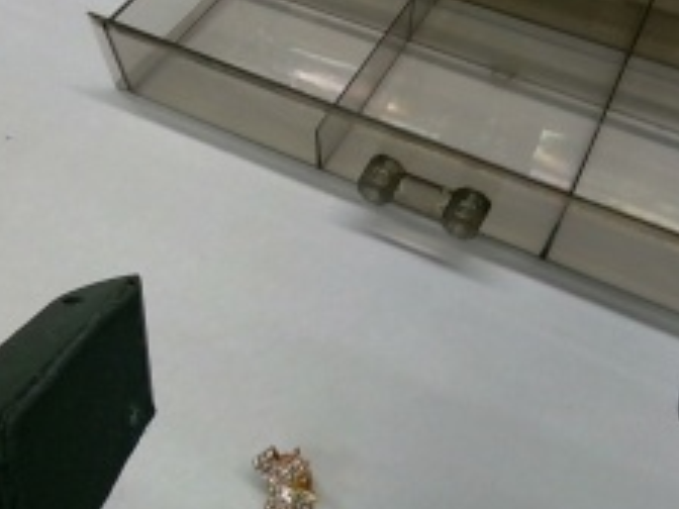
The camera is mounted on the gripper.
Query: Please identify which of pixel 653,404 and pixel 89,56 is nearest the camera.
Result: Pixel 653,404
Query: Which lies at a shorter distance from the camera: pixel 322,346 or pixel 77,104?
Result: Pixel 322,346
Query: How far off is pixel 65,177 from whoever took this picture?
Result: 20.2 cm
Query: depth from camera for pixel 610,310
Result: 17.6 cm
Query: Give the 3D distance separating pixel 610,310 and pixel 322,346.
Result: 7.8 cm
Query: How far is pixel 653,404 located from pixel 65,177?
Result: 17.8 cm
